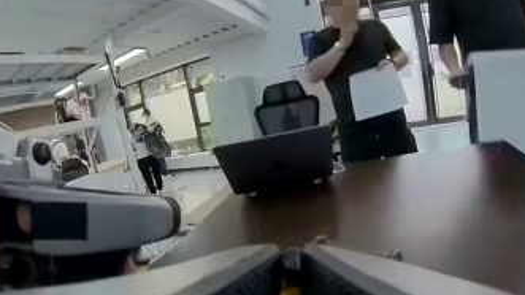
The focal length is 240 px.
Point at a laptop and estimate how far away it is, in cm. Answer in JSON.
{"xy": [289, 160], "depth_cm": 61.7}
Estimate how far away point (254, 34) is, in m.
4.077
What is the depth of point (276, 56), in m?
4.059
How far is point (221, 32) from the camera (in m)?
4.188
